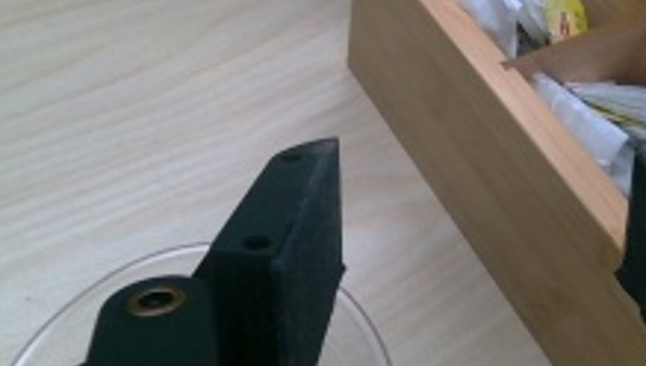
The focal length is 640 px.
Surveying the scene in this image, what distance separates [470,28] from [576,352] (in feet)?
0.36

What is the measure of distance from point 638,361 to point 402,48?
0.430ft

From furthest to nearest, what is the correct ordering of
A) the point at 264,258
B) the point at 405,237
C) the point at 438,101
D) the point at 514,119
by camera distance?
the point at 405,237 → the point at 438,101 → the point at 514,119 → the point at 264,258

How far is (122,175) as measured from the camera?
0.844 ft

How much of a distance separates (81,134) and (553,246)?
0.608 feet

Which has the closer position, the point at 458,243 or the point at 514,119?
the point at 514,119

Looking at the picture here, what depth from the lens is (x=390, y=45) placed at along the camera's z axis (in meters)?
0.24

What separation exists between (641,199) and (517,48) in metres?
0.15

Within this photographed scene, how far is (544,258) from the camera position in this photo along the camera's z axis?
0.19 metres

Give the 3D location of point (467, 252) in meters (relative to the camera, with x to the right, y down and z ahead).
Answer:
(0.055, 0.026, 0.239)

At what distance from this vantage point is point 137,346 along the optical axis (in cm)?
6.7

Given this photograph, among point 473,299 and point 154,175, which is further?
point 154,175

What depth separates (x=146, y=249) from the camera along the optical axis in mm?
241

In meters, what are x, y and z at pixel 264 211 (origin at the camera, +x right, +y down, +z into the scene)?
(-0.007, 0.004, 0.085)

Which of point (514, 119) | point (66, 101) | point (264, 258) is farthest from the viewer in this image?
point (66, 101)

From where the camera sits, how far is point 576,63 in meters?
0.21

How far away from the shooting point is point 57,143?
0.27 metres

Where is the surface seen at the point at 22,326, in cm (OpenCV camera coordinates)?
(-9.5, 4.6, 22.6)

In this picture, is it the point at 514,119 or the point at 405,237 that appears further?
the point at 405,237

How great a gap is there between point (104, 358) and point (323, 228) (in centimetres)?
3.5

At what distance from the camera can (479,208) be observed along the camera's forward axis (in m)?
0.22

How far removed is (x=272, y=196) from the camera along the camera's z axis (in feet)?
0.29

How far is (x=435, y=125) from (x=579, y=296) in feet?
0.26
